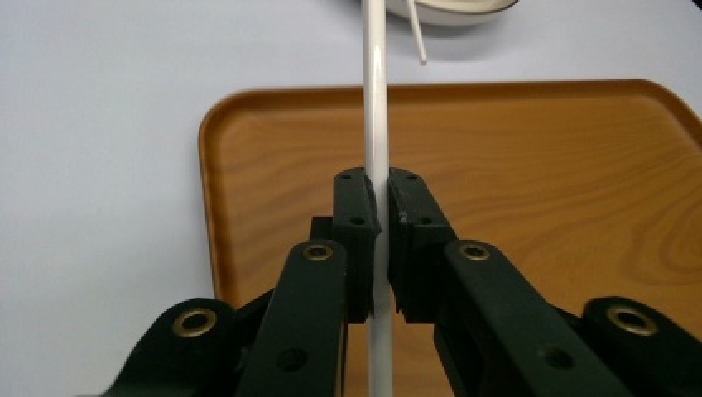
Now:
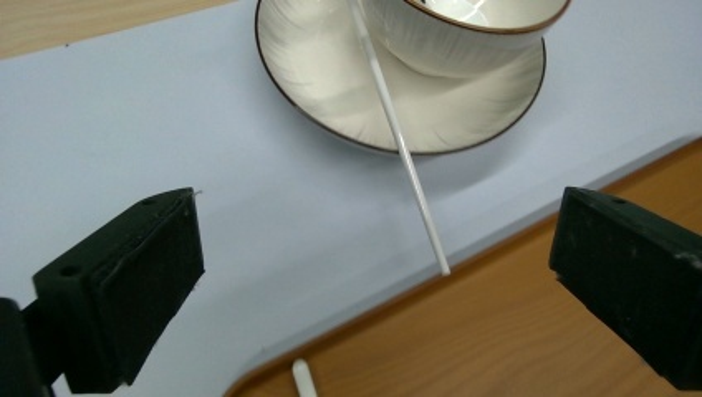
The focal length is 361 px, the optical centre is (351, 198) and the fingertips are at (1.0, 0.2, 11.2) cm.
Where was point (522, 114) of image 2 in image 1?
[503, 9]
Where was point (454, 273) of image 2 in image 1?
[437, 91]
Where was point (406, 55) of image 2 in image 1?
out of view
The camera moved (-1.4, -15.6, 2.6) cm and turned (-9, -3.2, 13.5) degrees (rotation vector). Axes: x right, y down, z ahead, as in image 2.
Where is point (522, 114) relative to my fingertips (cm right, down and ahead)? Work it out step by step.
Same point in image 1: (503, 9)
Lens distortion: small
With the camera's turn undone = (503, 9) rotated by (9, 3.2, -13.5) degrees = (483, -115)
Shift in y = -115 - 114 = -229 px
Pixels from centre = -115 - 198 = -313 px
Depth = (focal length * move down - pixels from centre * move ahead) / shift = (361 * (-15.6) - (-313) * 2.6) / (-229) = (-5631.6 - (-813.8)) / (-229) = -4817.8 / (-229) = 21.0 cm
Right of the camera = (x - centre x) * depth / focal length = (522 - 351) * 21.0 / 361 = 9.9 cm
Down from the camera = (y - centre y) * depth / focal length = (114 - 198) * 21.0 / 361 = -4.9 cm
From the fingertips = (right, down, depth) - fingertips = (9.9, -4.9, 21.0) - (1.0, 0.2, 11.2) = (8.9, -5.1, 9.8) cm
Between the fingers? no
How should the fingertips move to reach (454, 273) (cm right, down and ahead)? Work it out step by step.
Same point in image 1: (437, 91)
Lens distortion: small
With the camera's turn undone = (437, 91) rotated by (9, 3.2, -13.5) degrees = (428, 3)
Shift in y = 3 - 273 = -270 px
Pixels from centre = 3 - 198 = -195 px
Depth = (focal length * move down - pixels from centre * move ahead) / shift = (361 * (-15.6) - (-195) * 2.6) / (-270) = (-5631.6 - (-507)) / (-270) = -5124.6 / (-270) = 19.0 cm
Right of the camera = (x - centre x) * depth / focal length = (454 - 351) * 19.0 / 361 = 5.4 cm
Down from the camera = (y - centre y) * depth / focal length = (273 - 198) * 19.0 / 361 = 3.9 cm
From the fingertips = (right, down, depth) - fingertips = (5.4, 3.9, 19.0) - (1.0, 0.2, 11.2) = (4.4, 3.7, 7.8) cm
Between the fingers? no
